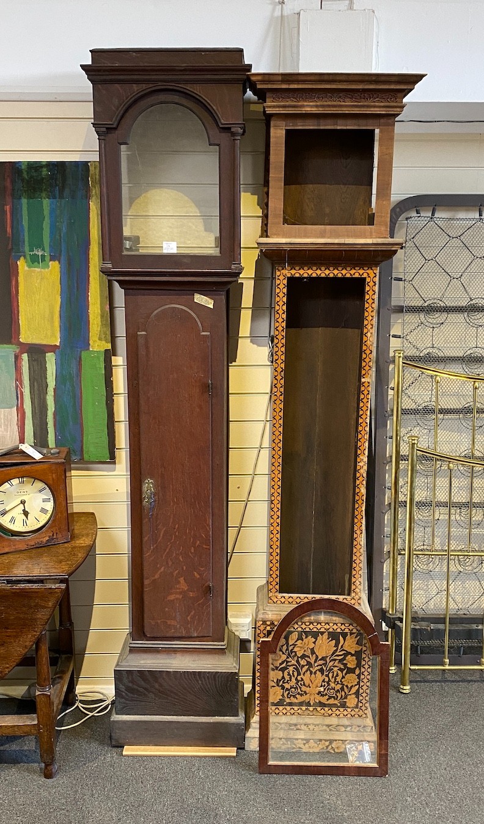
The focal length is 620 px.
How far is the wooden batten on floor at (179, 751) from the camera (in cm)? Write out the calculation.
Endpoints: (122, 751), (237, 751)
Physical span ≈ 38.3 cm
Span in the image = 237 − 122 = 115 px
Distance = focal length × physical span / span in the image = 620 × 38.3 / 115 = 206.5 cm
